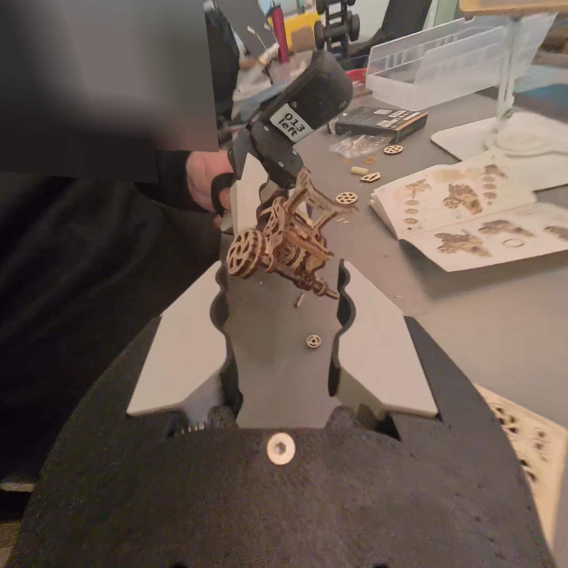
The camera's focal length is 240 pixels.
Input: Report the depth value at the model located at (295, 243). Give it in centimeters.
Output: ~16.1 cm
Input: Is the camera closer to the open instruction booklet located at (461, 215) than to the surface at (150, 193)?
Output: yes
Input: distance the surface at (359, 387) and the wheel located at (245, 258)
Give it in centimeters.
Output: ~9.6 cm
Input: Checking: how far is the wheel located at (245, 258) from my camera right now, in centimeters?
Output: ~14.0 cm
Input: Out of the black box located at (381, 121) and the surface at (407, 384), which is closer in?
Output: the surface at (407, 384)
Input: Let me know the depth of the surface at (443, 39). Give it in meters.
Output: ~0.611 m
